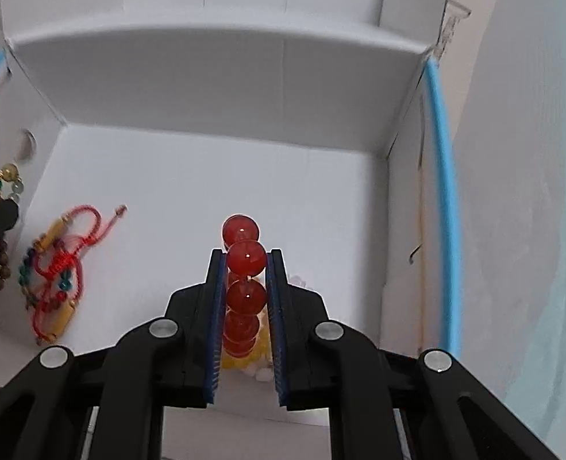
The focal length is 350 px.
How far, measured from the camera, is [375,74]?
214 millimetres

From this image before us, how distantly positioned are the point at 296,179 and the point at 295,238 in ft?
0.168

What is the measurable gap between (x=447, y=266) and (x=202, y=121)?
0.228 meters

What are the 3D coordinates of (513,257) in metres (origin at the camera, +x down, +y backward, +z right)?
(0.033, -0.269, 0.207)

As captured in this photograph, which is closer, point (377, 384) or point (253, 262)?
point (377, 384)

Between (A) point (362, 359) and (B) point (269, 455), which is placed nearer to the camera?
(A) point (362, 359)

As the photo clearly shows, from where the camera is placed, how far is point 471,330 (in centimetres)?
24.9

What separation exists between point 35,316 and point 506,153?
47.0cm

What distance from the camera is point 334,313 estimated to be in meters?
0.254

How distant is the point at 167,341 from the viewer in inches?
2.91

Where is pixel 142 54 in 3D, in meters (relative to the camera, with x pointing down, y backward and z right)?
(-0.125, -0.218, -0.101)

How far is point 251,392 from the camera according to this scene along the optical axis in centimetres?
23.4

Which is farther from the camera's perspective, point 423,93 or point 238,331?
point 423,93

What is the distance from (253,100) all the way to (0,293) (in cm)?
29.2

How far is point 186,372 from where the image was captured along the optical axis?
0.070m

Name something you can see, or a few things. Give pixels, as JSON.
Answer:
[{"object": "red bead bracelet", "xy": [243, 278]}, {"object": "red cord bracelet", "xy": [60, 266]}]

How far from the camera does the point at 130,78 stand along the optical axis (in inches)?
9.53

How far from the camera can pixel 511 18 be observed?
42.8 cm
